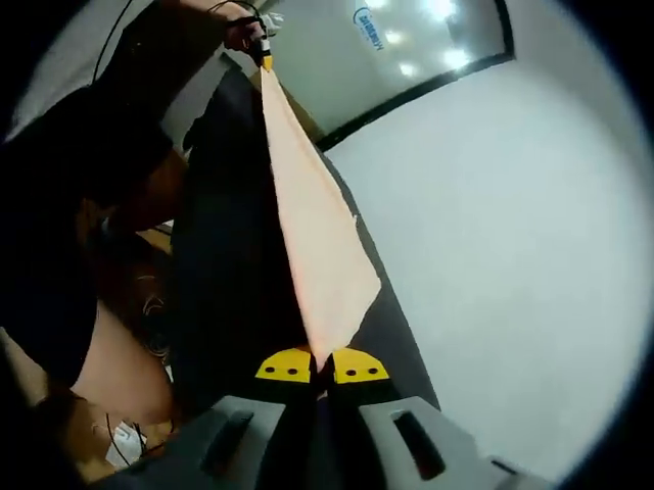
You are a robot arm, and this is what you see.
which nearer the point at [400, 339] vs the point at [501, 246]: point at [400, 339]
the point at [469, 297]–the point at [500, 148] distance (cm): 63.5
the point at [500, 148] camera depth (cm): 61.4
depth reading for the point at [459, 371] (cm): 50.2
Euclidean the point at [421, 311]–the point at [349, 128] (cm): 96.1
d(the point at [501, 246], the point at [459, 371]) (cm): 43.3
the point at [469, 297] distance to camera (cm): 56.9
